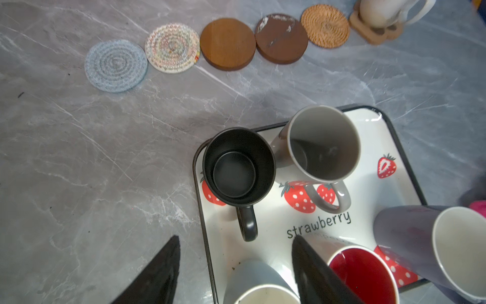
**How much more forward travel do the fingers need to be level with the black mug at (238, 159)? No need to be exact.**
About 18 centimeters.

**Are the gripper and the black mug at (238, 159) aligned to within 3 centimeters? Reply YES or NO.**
NO.

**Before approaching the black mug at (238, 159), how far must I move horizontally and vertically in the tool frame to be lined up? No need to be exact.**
Right: 1 centimeter, then down: 5 centimeters.

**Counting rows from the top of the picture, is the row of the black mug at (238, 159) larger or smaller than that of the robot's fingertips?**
The row number is smaller for the black mug at (238, 159).

